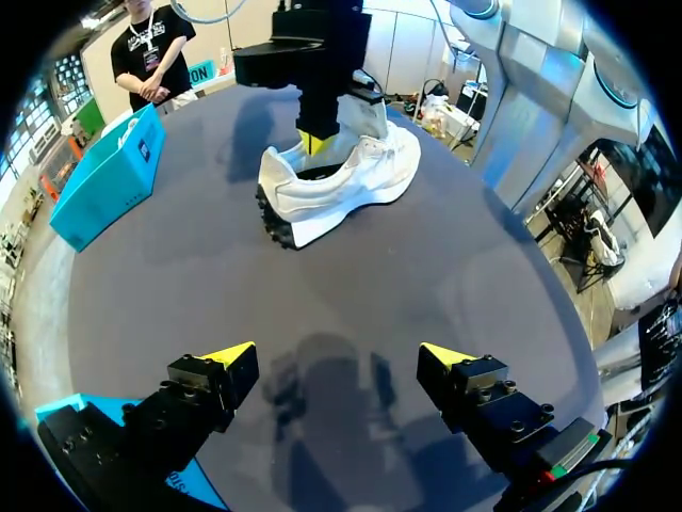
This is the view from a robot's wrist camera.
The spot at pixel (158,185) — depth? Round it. Approximately 36cm
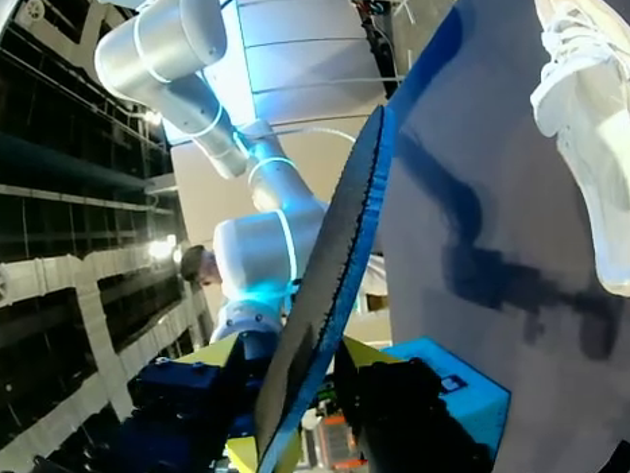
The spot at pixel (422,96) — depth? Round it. Approximately 52cm
